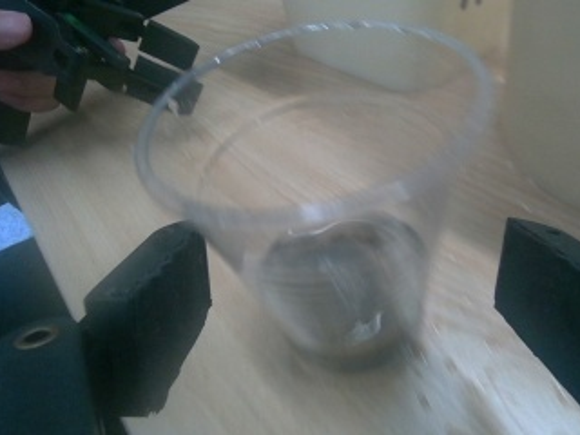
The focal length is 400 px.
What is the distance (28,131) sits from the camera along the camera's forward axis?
1.053ft

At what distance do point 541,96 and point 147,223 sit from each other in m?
0.19

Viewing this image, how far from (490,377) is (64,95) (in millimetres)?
244

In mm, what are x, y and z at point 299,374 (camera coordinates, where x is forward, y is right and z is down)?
(137, 4, 55)

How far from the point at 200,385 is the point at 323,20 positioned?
0.23 metres

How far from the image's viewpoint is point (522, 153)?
16.7cm

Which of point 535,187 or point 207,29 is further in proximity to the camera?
point 207,29

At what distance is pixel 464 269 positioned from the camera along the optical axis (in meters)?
0.15

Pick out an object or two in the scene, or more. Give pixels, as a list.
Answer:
- plastic cup [325, 209]

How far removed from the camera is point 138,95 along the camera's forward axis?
24.2 cm

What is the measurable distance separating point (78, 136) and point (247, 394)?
9.50 inches

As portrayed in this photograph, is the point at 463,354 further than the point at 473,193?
No

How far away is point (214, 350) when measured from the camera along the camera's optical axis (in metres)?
0.15

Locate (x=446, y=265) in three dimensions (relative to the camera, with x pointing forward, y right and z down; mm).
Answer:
(152, 62, 19)

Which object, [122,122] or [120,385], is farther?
[122,122]

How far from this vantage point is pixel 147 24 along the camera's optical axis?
29.5 cm

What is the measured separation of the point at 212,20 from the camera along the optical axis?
1.334 feet

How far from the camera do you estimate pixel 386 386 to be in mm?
127
